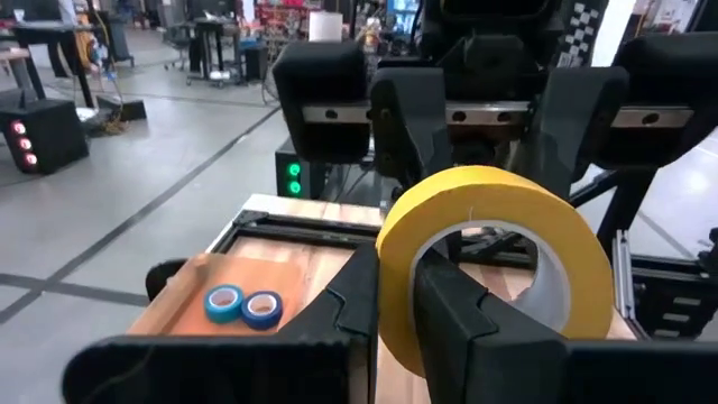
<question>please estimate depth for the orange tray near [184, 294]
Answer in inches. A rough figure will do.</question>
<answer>23 inches</answer>
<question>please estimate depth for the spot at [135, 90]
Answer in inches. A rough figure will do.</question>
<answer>191 inches</answer>
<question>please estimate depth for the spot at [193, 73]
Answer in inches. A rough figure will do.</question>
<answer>219 inches</answer>
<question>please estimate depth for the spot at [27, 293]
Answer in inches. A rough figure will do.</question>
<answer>68 inches</answer>
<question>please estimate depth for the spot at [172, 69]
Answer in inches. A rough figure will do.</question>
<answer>225 inches</answer>
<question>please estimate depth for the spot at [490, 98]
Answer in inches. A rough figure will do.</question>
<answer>6 inches</answer>
